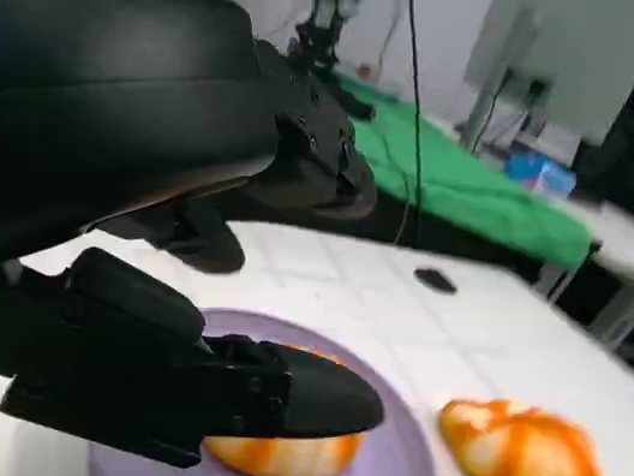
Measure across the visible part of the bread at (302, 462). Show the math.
True size: about 7.3 cm
Edge pixels: (223, 464), (353, 461)
Size in the image = sqrt((353 - 223)^2 + (464 - 461)^2) = 130 px
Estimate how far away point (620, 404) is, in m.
0.466
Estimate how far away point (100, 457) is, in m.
0.224
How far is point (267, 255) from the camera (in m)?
0.498
